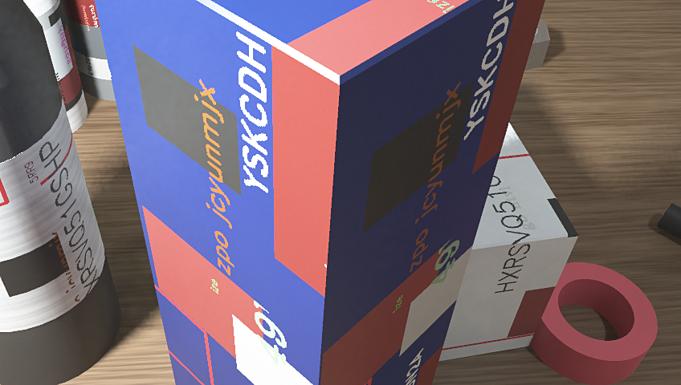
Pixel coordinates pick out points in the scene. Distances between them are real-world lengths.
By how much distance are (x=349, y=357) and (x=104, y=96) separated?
0.296 m

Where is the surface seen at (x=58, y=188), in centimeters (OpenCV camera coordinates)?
(-9.1, -0.1, 22.2)

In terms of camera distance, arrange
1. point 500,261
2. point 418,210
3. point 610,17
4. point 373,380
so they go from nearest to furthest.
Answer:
point 418,210 < point 373,380 < point 500,261 < point 610,17

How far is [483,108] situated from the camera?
143 millimetres

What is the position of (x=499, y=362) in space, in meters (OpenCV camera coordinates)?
(0.068, 0.073, 0.294)

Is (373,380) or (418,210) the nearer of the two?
(418,210)

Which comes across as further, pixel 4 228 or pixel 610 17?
pixel 610 17

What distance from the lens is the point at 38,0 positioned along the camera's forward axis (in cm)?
32.7

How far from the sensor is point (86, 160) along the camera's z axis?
0.368m

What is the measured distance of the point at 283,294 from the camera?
0.471 ft

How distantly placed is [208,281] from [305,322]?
0.120 ft

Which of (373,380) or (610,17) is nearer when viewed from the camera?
(373,380)

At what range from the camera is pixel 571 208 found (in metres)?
0.364

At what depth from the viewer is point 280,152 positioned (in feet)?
0.382

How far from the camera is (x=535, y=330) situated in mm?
292

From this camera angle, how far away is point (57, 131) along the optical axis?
215 millimetres

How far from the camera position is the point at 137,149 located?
0.158 metres

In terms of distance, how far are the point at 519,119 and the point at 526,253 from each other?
0.183 meters

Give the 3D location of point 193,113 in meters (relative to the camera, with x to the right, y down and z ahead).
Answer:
(-0.028, -0.015, 0.131)

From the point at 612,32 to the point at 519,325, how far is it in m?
0.294

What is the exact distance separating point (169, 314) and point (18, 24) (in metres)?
0.092

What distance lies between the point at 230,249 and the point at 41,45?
0.097m

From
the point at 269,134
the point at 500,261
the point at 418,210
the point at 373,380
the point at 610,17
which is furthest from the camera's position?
the point at 610,17
